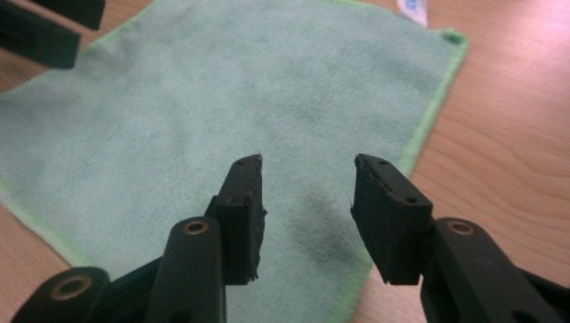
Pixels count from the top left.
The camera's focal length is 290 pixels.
Which object has the greater depth, the surface at (342, 109) or the surface at (124, 57)?
The surface at (124, 57)

how far away is the cloth near (202, 101) from the camera in this shot
(Unit: millimeters)
About 187 mm

What's the distance to the surface at (545, 179) from the camera position? (Unit: millimeters)
About 138 mm

